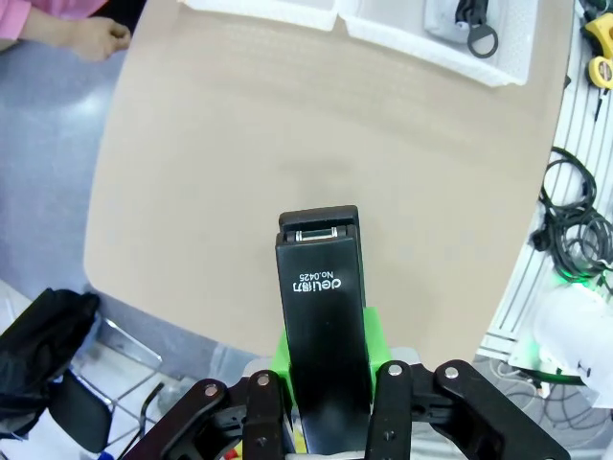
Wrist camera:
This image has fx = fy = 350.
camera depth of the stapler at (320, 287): 11.4 centimetres
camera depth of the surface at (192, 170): 42.3 centimetres
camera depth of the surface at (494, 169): 38.6 centimetres
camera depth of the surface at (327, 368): 11.6 centimetres
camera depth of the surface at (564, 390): 127.3 centimetres
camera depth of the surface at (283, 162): 41.1 centimetres
